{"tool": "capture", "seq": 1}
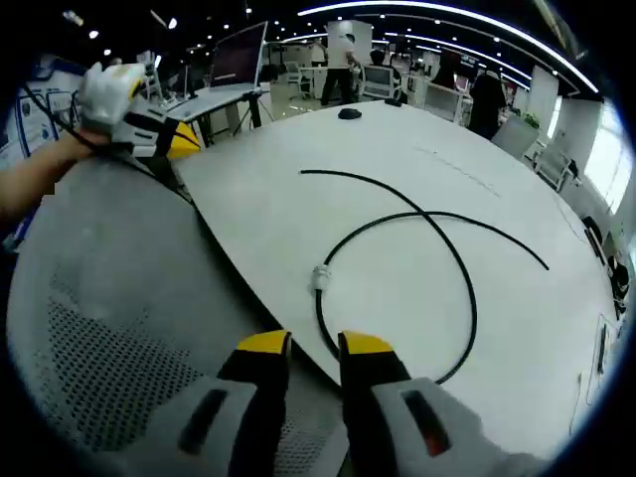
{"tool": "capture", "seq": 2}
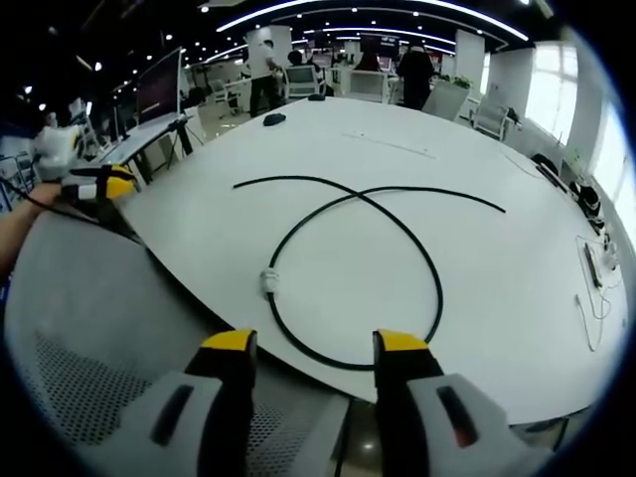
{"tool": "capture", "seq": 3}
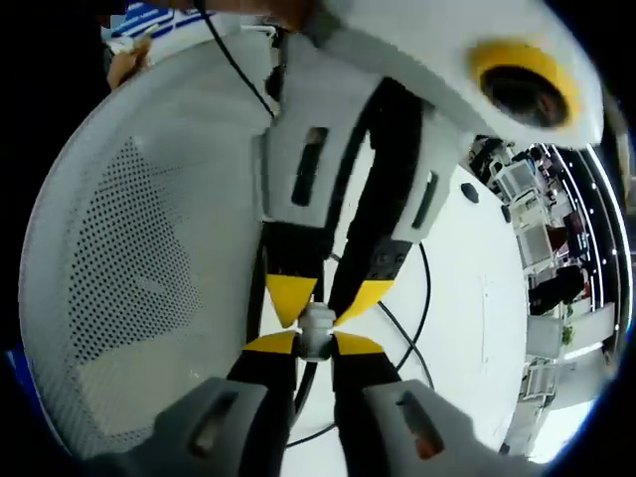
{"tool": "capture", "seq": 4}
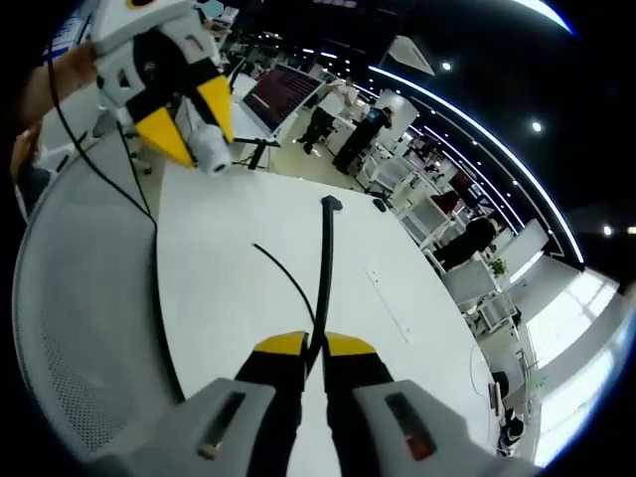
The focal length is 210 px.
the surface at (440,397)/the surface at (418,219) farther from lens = surface at (418,219)
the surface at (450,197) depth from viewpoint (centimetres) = 212
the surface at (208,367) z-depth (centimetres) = 25
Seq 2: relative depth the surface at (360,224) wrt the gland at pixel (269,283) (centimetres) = 8
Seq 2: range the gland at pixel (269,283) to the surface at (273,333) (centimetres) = 6
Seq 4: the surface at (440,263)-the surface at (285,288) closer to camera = surface at (285,288)
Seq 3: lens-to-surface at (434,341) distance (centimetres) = 33
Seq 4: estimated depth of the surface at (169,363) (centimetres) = 22
